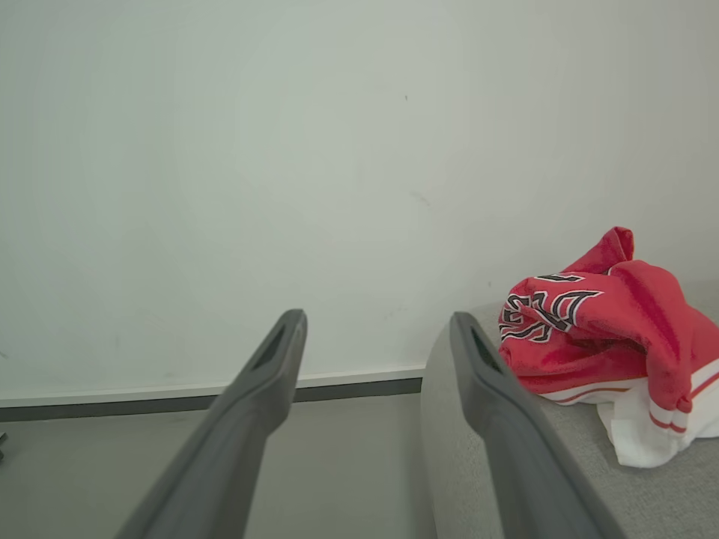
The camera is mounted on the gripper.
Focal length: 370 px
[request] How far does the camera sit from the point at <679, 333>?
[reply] 19.5 centimetres
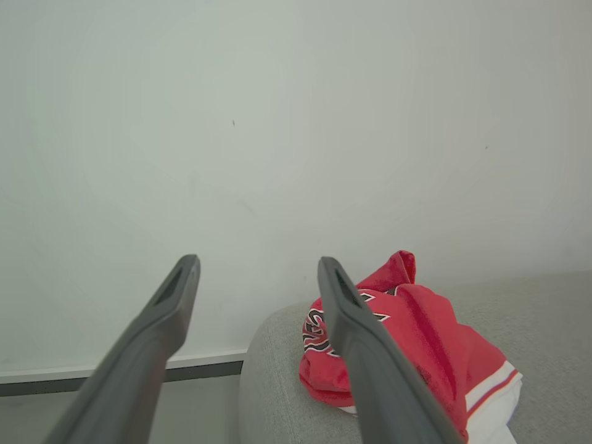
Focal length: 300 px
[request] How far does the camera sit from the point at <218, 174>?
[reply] 58.3 centimetres
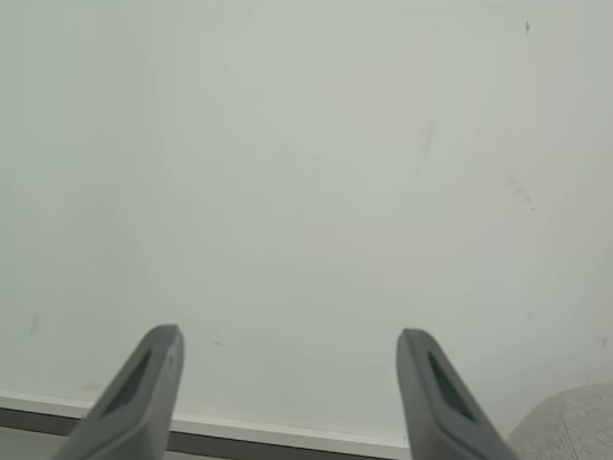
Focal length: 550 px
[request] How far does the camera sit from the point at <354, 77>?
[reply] 61.0 centimetres
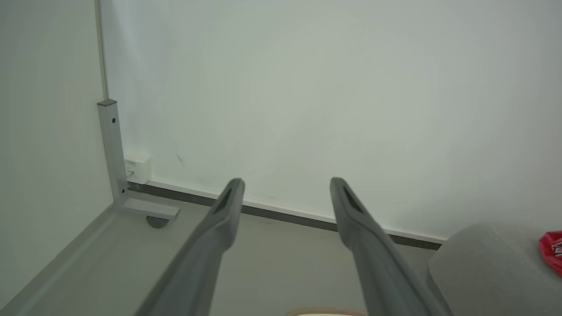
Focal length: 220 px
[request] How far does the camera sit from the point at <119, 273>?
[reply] 54.5 centimetres
